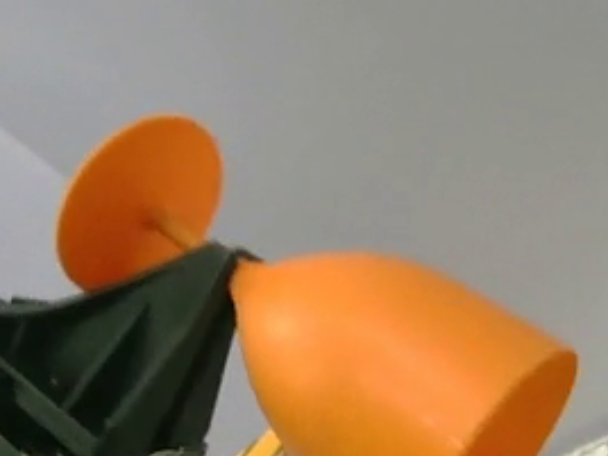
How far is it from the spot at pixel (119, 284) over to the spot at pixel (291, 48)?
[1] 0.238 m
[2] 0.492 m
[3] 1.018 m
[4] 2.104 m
[2] 0.492 m
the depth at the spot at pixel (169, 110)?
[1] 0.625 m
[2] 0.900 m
[2] 0.900 m
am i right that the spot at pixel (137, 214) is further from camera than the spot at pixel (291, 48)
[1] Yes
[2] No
[2] No
